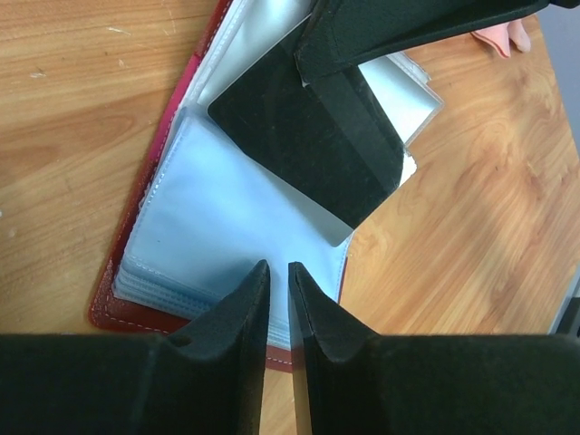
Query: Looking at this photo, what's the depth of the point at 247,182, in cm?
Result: 15.3 cm
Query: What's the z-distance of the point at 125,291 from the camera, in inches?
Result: 4.8 in
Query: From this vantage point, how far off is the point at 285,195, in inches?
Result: 6.4 in
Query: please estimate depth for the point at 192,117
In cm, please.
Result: 14.3 cm
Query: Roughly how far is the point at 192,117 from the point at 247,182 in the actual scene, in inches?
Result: 1.2 in
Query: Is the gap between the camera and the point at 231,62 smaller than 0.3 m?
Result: Yes
